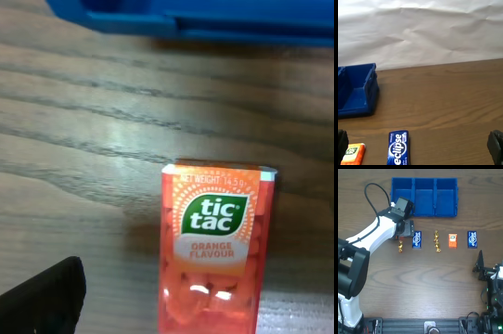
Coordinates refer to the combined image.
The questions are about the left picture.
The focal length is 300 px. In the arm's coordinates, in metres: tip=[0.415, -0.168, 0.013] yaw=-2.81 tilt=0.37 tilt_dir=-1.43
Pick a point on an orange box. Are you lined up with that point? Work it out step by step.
Orange box: at (218, 223)
Where the gripper would land: (204, 271)
Offset right in the picture: about 0.005 m
Offset up in the picture: about 0.016 m
Picture right, in the arm's axes = (cos(yaw), sin(yaw)) = (cos(-2.81), sin(-2.81)) = (-0.946, -0.326)
Picture up, in the arm's axes = (-sin(yaw), cos(yaw)) = (0.326, -0.946)
Move = offset right * picture right + offset up * picture up = 0.005 * (-0.946, -0.326) + 0.016 * (0.326, -0.946) = (0.000, -0.017) m
New position = tip + move = (0.415, -0.168) + (0.000, -0.017) = (0.415, -0.185) m
Length of the move = sqrt(0.000^2 + (-0.017)^2) = 0.017 m
Lined up (within 0.02 m)? 0.017 < 0.02, so yes
